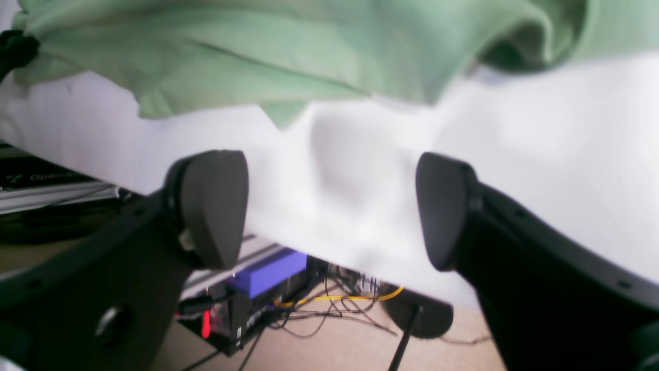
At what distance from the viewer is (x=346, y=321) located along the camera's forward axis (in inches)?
40.90

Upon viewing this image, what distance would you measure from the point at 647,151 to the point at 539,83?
53 millimetres

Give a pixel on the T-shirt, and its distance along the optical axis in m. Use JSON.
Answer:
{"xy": [288, 56], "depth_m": 0.180}

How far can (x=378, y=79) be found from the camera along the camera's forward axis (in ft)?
0.552

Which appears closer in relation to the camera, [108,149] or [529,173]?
[529,173]

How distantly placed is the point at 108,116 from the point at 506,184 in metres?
0.369

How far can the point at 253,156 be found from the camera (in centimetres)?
21.5

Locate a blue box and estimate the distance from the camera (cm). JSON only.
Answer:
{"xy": [271, 271], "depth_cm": 39.9}

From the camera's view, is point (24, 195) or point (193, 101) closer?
point (193, 101)

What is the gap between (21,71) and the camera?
0.366 metres

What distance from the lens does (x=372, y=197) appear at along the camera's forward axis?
0.596 ft

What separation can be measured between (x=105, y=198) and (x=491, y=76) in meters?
1.145

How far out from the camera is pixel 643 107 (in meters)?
0.120

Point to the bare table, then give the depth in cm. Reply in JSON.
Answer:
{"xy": [540, 155], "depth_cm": 13.9}

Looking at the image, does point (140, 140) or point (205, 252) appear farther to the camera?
point (140, 140)

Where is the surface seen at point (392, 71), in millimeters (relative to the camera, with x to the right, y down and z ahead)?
(36, -66, 164)

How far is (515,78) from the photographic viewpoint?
14.0 cm

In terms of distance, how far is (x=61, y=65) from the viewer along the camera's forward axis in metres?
0.320

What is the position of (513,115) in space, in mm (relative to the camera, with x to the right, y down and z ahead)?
(93, -36, 142)

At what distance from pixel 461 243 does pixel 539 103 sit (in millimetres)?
109
